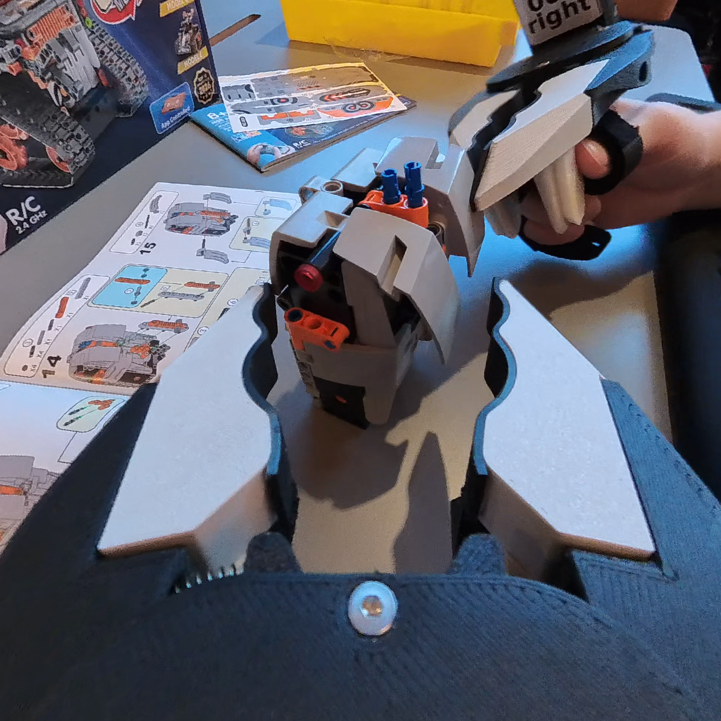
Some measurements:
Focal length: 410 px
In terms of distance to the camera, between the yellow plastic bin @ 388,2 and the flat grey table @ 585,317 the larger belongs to the yellow plastic bin.
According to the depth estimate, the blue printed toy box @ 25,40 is 10 inches from the camera.
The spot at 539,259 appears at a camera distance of 11 inches.
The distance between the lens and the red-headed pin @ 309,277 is 5 inches.
